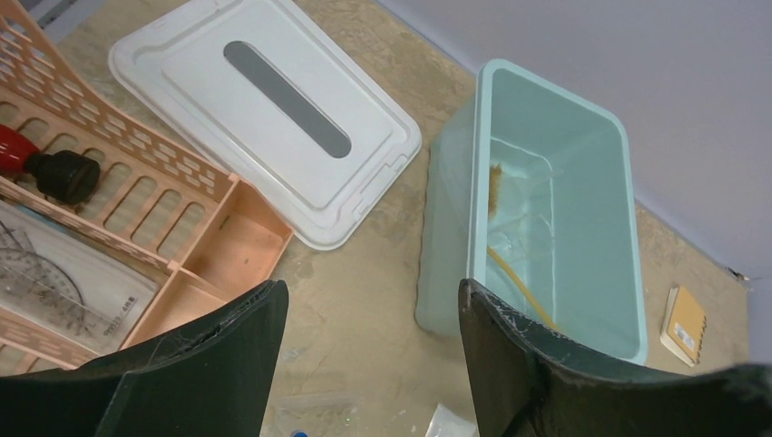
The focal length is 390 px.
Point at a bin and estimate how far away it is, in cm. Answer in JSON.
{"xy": [526, 129], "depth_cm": 48.9}
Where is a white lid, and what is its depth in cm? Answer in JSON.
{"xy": [231, 66], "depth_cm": 40.9}
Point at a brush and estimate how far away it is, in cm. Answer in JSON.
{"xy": [534, 302], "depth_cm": 50.5}
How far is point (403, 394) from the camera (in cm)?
41.6
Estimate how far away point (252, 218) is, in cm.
38.3
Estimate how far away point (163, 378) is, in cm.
6.7
